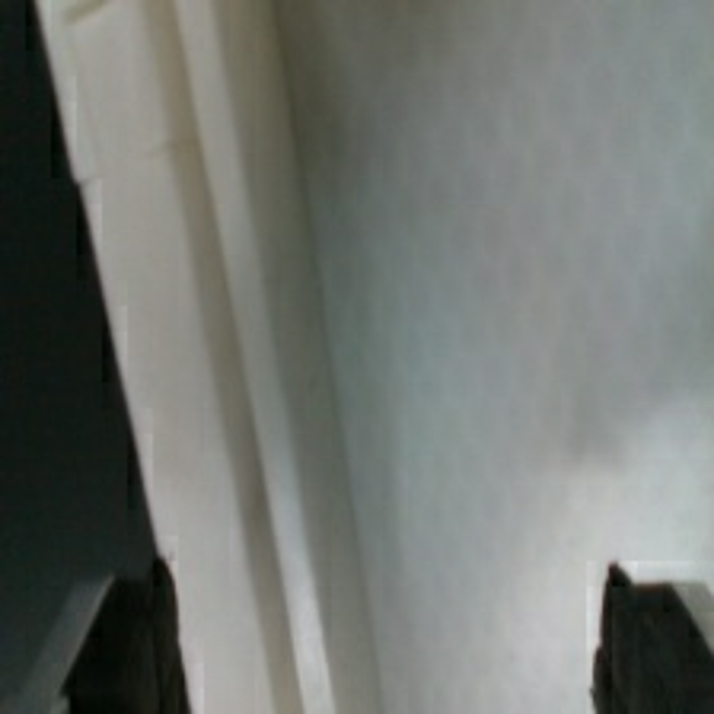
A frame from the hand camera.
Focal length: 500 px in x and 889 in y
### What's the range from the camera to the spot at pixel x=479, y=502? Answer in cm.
About 11.1 cm

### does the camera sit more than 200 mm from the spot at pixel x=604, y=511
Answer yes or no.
No

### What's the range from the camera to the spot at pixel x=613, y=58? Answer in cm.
About 9.0 cm

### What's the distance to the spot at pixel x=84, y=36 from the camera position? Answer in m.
About 0.086 m

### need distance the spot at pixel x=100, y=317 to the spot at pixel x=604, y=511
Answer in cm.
About 12.3 cm

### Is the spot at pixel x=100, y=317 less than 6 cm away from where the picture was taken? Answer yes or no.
No

